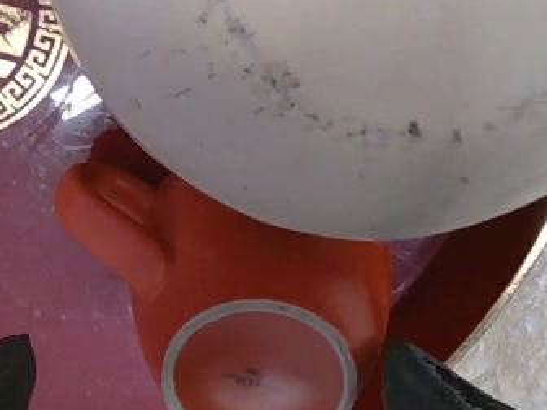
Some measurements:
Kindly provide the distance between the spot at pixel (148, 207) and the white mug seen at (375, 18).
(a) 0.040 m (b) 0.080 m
b
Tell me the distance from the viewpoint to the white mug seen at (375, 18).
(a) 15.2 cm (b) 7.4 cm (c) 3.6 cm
b
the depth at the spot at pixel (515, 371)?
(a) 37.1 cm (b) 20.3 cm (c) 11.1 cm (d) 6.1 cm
b
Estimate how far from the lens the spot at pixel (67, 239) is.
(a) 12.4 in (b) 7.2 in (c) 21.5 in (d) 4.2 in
b
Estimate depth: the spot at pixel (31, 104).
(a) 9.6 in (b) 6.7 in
b
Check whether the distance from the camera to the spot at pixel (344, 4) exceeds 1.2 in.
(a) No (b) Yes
b
